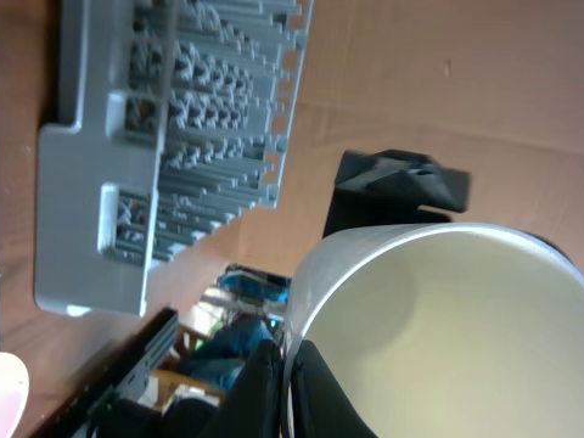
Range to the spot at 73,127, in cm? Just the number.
29.5
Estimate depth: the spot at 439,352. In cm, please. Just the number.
13.5
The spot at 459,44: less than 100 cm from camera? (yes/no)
yes
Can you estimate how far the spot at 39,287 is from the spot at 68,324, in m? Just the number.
0.075
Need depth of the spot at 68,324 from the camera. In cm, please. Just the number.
39.0
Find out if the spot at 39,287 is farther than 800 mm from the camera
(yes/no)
no
